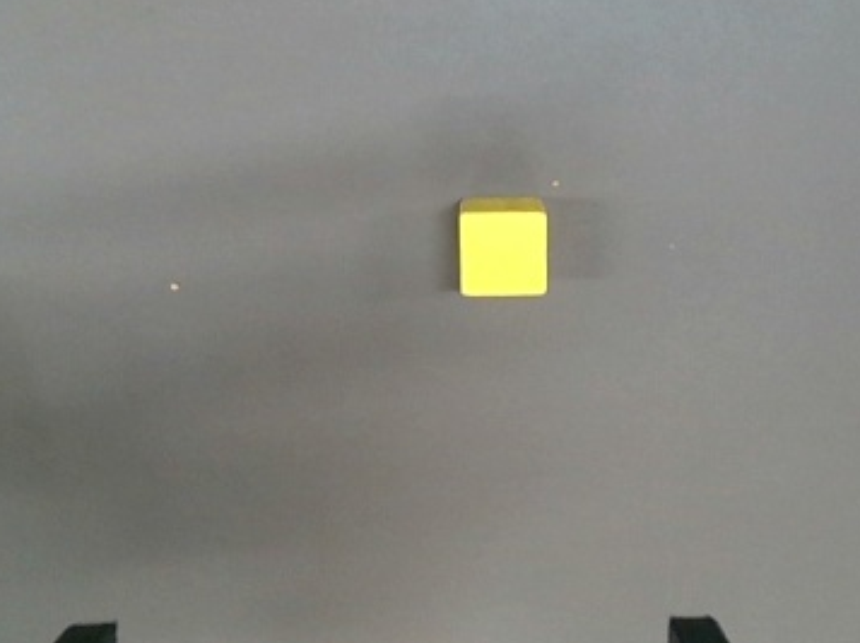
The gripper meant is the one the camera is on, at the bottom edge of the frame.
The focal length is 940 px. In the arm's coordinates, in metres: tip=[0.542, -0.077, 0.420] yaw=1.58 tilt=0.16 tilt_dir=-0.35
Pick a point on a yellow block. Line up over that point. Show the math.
Yellow block: at (502, 232)
Where the gripper would land: (466, 228)
Offset right in the picture ≈ 0.020 m
Offset up in the picture ≈ -0.002 m
Picture right, in the arm's axes = (cos(yaw), sin(yaw)) = (cos(1.58), sin(1.58)) = (-0.009, 1.000)
Picture up, in the arm's axes = (-sin(yaw), cos(yaw)) = (-1.000, -0.009)
Move = offset right · picture right + offset up · picture up = 0.020 · (-0.009, 1.000) + (-0.002) · (-1.000, -0.009) = (0.002, 0.020) m
New position = tip + move = (0.542, -0.077) + (0.002, 0.020) = (0.544, -0.057) m
Distance to move = √(0.002² + 0.020²) = 0.02010 m
Lined up before moving (within 0.02 m)? 0.02010 ≥ 0.02, so no
